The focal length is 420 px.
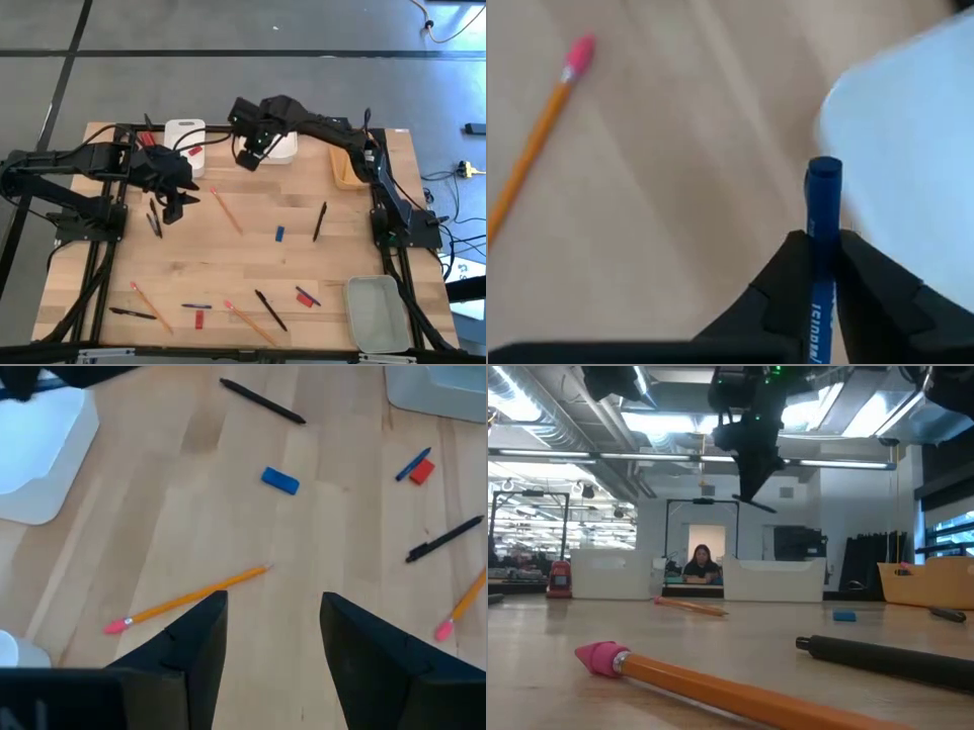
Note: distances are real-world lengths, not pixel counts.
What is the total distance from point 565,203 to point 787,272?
0.761ft

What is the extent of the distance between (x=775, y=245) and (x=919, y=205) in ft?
0.333

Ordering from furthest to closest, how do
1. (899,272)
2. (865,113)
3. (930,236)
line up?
1. (930,236)
2. (865,113)
3. (899,272)

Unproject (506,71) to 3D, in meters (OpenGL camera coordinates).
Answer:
(-0.139, 0.069, -0.277)

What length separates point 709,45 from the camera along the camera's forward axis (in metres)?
0.272

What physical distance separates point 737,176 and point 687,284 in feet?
0.264

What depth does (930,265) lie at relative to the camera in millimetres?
273

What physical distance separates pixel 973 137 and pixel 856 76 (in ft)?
0.416

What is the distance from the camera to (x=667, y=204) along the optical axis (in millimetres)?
280

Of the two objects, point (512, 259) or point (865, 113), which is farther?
point (512, 259)

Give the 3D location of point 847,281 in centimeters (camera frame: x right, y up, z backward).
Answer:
(2.5, -2.1, -8.7)

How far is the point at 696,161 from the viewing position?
0.911 ft

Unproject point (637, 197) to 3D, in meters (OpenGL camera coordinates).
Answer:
(-0.060, -0.010, -0.280)

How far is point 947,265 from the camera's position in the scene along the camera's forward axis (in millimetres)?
273

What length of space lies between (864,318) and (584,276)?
244mm

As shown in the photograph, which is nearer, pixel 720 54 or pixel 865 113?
pixel 865 113

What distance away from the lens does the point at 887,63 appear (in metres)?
0.201

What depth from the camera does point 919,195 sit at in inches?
10.61

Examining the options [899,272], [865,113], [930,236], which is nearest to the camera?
[899,272]

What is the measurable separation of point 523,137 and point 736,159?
135 mm

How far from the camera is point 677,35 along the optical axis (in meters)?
0.272

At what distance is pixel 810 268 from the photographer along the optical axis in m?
0.089
